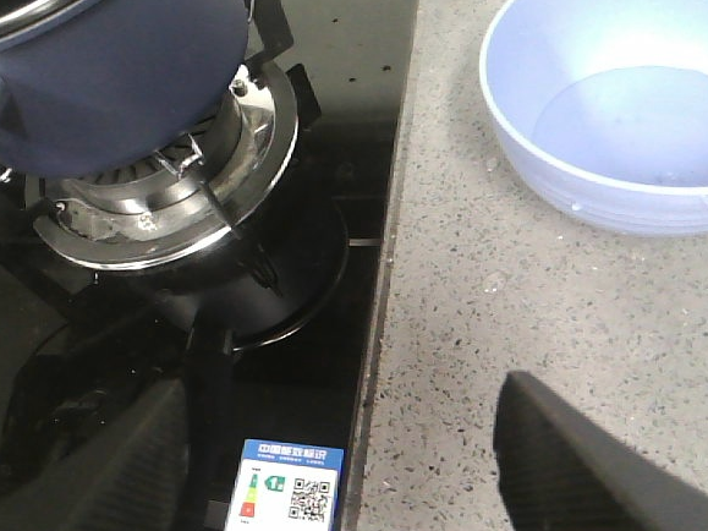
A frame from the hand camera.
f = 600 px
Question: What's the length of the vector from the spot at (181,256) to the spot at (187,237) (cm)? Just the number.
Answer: 1.1

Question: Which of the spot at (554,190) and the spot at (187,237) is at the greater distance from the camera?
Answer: spot at (187,237)

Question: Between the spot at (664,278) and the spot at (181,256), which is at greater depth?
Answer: spot at (181,256)

